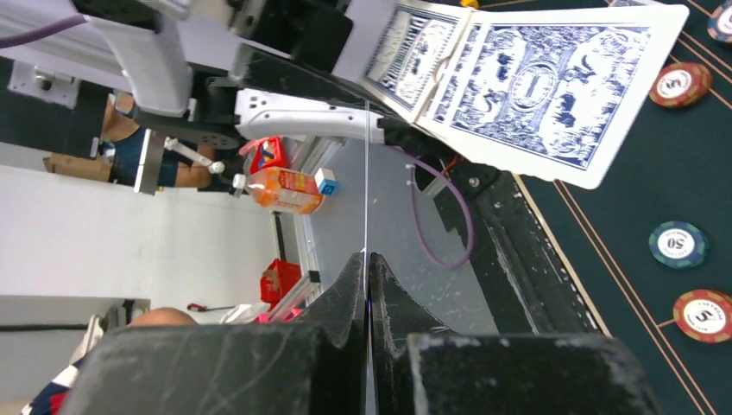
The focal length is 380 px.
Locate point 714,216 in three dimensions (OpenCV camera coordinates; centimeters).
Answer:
(29.3, 0.3, 31.7)

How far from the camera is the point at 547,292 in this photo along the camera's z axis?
0.426 m

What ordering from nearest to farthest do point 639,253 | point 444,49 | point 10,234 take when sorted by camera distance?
point 444,49 < point 639,253 < point 10,234

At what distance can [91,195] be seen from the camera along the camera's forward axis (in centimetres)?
239.9

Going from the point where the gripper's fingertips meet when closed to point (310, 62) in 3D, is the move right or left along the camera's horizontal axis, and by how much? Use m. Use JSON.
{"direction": "left", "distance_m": 0.038}

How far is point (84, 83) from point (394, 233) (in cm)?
86.5

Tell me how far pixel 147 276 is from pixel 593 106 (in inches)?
104.76

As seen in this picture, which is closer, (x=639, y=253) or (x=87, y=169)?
(x=639, y=253)

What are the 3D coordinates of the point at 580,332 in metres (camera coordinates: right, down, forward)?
(0.218, 0.126, 0.391)

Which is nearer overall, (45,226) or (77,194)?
(45,226)

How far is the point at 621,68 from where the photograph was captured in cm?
13.0

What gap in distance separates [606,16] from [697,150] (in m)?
0.286

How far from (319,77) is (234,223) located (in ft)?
9.238

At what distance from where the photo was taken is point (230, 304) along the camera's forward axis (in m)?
2.492

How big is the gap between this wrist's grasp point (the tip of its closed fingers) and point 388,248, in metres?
0.528

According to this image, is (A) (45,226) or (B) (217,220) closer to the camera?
(A) (45,226)

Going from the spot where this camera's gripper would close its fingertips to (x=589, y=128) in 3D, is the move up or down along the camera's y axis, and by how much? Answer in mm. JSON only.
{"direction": "up", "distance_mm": 57}

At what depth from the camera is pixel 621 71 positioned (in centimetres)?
13.0

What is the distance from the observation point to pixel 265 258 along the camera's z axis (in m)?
2.838

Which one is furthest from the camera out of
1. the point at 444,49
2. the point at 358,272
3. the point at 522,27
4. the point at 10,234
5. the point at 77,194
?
the point at 77,194

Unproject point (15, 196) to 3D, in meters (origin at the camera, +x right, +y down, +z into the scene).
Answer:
(-2.075, -0.093, 2.154)

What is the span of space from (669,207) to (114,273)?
2636 mm

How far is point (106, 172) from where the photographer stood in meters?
2.524

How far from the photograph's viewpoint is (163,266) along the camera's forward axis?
7.839 feet

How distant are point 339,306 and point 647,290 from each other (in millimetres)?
375

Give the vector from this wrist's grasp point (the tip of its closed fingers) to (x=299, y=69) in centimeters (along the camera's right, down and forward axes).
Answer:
(-4.0, -10.9, 6.9)

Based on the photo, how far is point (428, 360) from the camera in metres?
0.033
